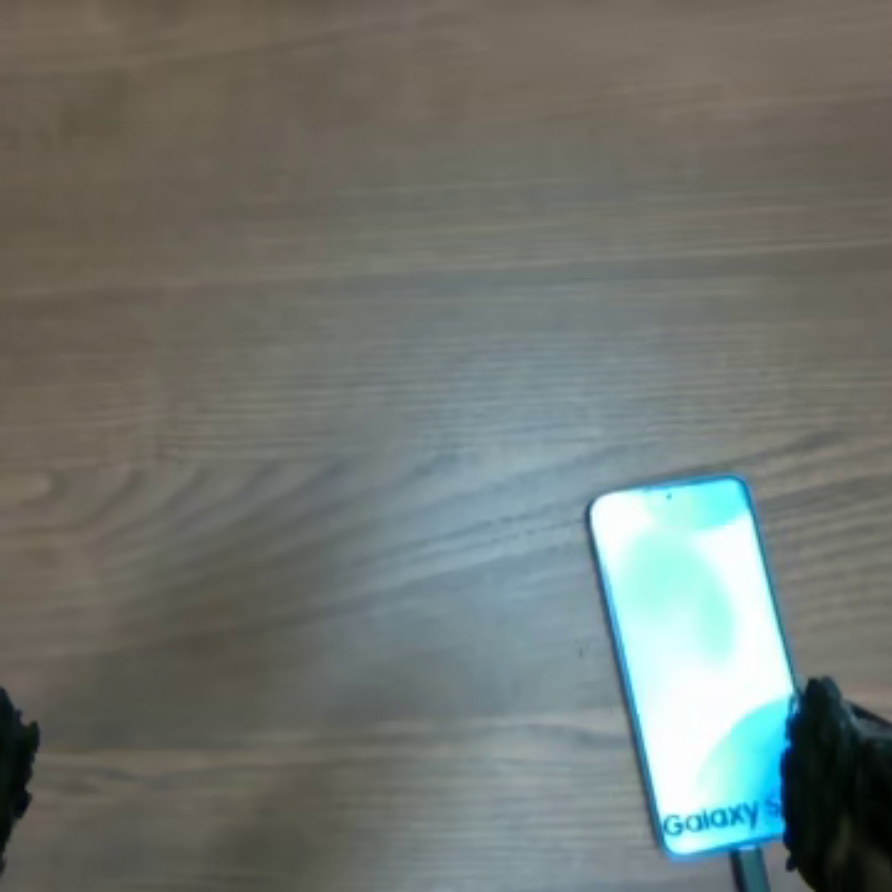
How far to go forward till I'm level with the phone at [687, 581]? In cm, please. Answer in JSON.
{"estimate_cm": 23.0}
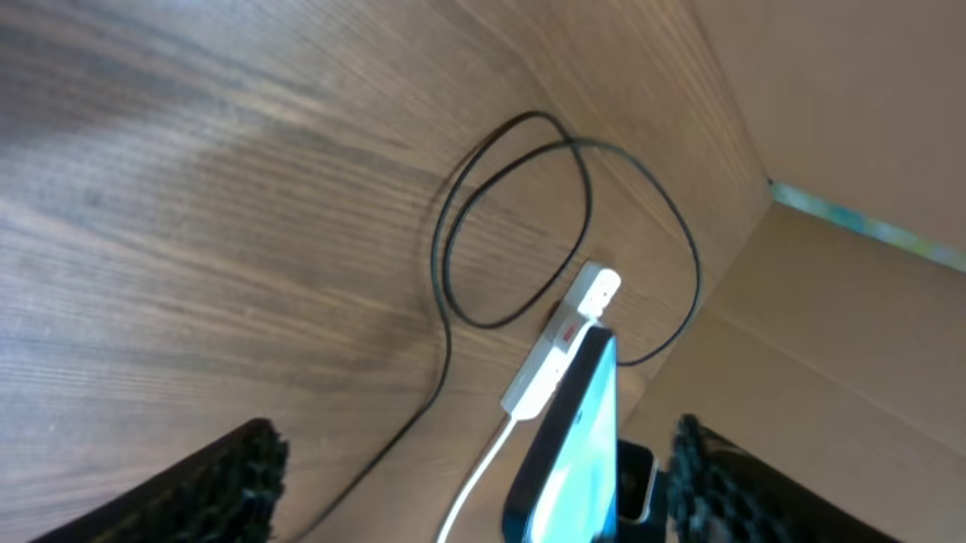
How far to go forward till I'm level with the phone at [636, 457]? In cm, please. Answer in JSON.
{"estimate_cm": 13.7}
